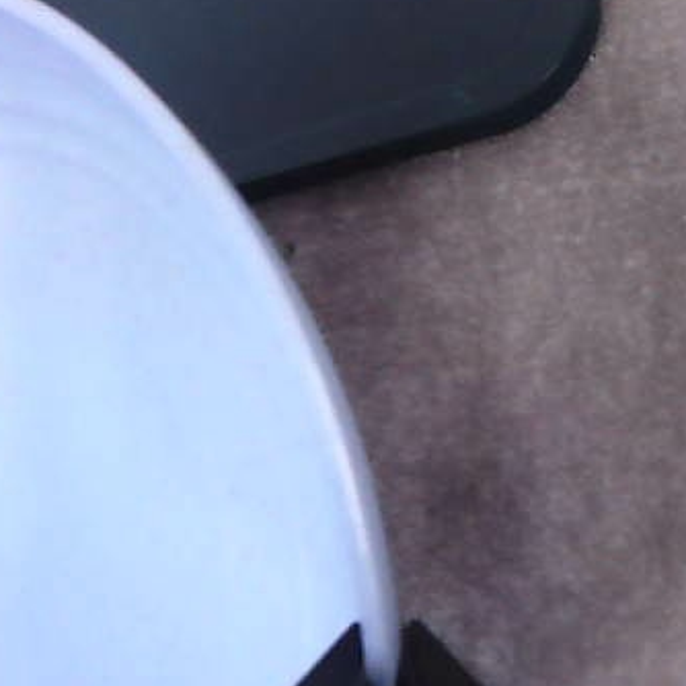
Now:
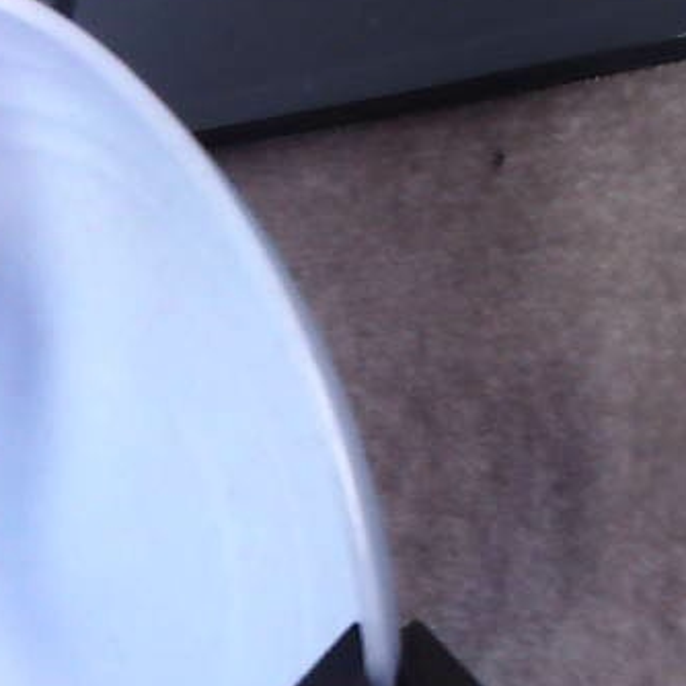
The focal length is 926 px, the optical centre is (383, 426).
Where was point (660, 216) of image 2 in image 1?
[428, 291]
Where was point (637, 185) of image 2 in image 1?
[407, 265]
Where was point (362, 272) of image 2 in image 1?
hidden
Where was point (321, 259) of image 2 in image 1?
hidden
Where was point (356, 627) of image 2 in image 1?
on the gripper
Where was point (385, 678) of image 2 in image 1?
on the gripper
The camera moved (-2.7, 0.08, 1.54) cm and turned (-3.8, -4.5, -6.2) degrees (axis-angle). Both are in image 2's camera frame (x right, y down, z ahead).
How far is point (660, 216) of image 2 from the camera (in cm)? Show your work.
In image 1: (428, 291)
Lens distortion: small
Corrected for the turn = (428, 291) rotated by (3.8, 4.5, 6.2) degrees = (520, 236)
Parallax in x = 520 - 660 = -140 px
Pixels from centre = 520 - 383 = 137 px
Depth = (focal length * move right - pixels from centre * move ahead) / parallax = (926 * (-2.7) - 137 * 1.54) / (-140) = (-2500.2 - 210.98) / (-140) = -2711.18 / (-140) = 19.4 cm
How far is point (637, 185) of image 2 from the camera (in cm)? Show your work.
In image 1: (407, 265)
Lens distortion: small
Corrected for the turn = (407, 265) rotated by (3.8, 4.5, 6.2) degrees = (502, 207)
Parallax in x = 502 - 637 = -135 px
Pixels from centre = 502 - 383 = 119 px
Depth = (focal length * move right - pixels from centre * move ahead) / parallax = (926 * (-2.7) - 119 * 1.54) / (-135) = (-2500.2 - 183.26) / (-135) = -2683.46 / (-135) = 19.9 cm
